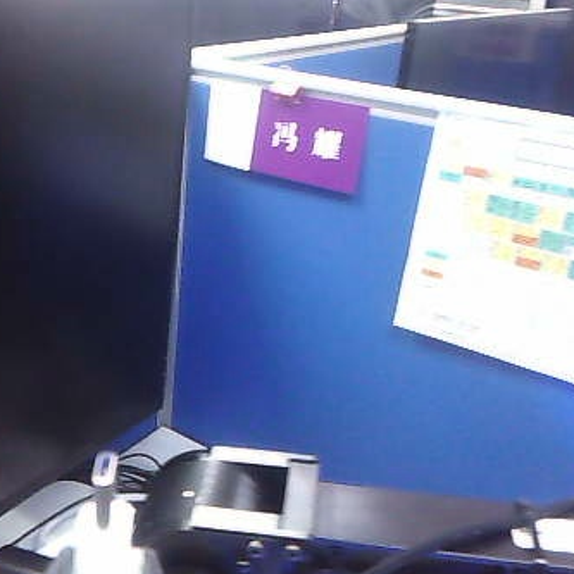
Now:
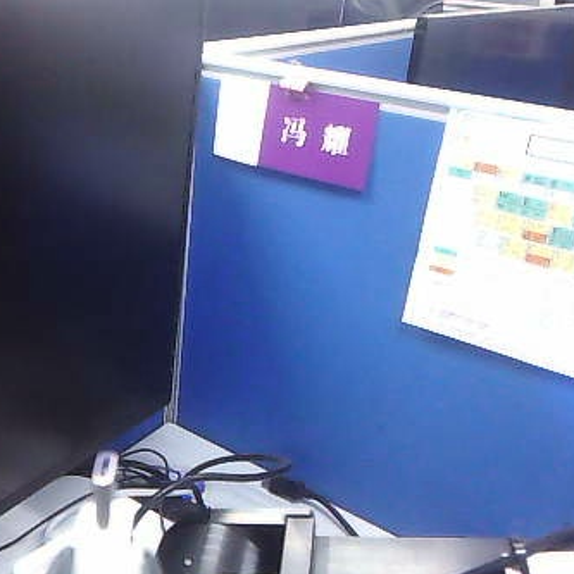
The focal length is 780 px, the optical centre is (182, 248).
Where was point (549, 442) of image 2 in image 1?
[539, 443]
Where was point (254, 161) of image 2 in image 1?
[246, 165]
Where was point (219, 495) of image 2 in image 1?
hidden
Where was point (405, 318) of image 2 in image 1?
[397, 321]
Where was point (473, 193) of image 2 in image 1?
[463, 197]
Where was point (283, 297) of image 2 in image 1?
[275, 300]
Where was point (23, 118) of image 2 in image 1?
[16, 123]
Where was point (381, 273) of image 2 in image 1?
[373, 276]
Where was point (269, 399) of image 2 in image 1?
[262, 402]
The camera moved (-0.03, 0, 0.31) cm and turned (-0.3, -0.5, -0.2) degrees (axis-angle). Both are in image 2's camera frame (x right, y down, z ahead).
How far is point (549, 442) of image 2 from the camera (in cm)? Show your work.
Same point in image 1: (539, 443)
Lens distortion: small
With the camera's turn undone = (539, 443) rotated by (0.3, 0.5, 0.2) degrees = (546, 441)
Shift in x = 546 - 549 = -3 px, too small to triangulate
Depth: about 69.4 cm
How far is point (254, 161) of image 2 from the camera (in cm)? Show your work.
Same point in image 1: (246, 165)
Lens distortion: small
With the camera's turn undone = (246, 165) rotated by (0.3, 0.5, 0.2) degrees = (253, 161)
Shift in x = 253 - 254 = -1 px, too small to triangulate
Depth: about 81.8 cm
